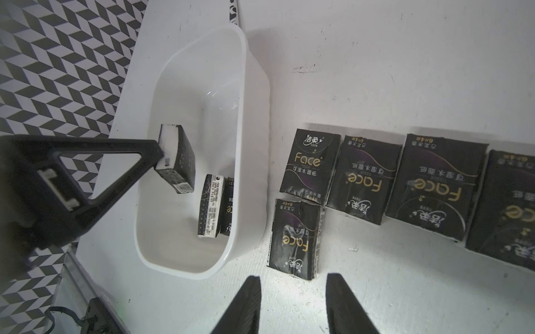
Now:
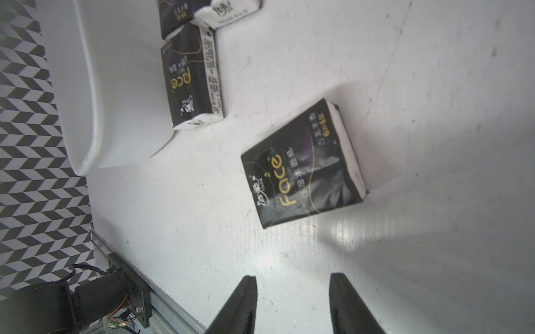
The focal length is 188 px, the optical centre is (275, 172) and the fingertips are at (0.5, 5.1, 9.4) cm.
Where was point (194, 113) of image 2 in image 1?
[300, 275]
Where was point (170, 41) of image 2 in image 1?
[292, 204]
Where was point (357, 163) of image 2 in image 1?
out of view
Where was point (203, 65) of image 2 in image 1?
[316, 238]
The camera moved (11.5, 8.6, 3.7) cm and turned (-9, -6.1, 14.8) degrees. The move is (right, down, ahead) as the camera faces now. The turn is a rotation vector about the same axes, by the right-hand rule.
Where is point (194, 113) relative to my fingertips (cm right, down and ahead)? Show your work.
Match in image 1: (300, 275)
Lens distortion: small
With the camera's turn undone = (300, 275) rotated by (9, 6.1, -14.8) degrees = (339, 230)
Shift in x = 339 - 194 = 145 px
Pixels from centre = 339 - 275 = 64 px
Depth = (focal length * move right - pixels from centre * move ahead) / shift = (188 * 11.5 - 64 * 3.7) / 145 = (2162 - 236.8) / 145 = 1925.2 / 145 = 13.3 cm
Right of the camera ≈ -5.7 cm
Down from the camera ≈ -3.9 cm
From the fingertips = (right, down, depth) - fingertips = (-5.7, -3.9, 13.3) - (0.5, 5.1, 9.4) = (-6.2, -9.0, 3.9) cm
Is that point where the fingertips would close? no
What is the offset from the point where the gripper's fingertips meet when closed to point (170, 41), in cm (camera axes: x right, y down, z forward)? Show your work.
Match in image 1: (292, 204)
Lens distortion: small
With the camera's turn undone = (292, 204) rotated by (9, 6.1, -14.8) degrees = (316, 167)
Shift in x = 316 - 170 = 146 px
Pixels from centre = 316 - 275 = 41 px
Depth = (focal length * move right - pixels from centre * move ahead) / shift = (188 * 11.5 - 41 * 3.7) / 146 = (2162 - 151.7) / 146 = 2010.3 / 146 = 13.8 cm
Right of the camera ≈ -7.8 cm
Down from the camera ≈ -9.0 cm
From the fingertips = (right, down, depth) - fingertips = (-7.8, -9.0, 13.8) - (0.5, 5.1, 9.4) = (-8.3, -14.1, 4.4) cm
Is that point where the fingertips would close? no
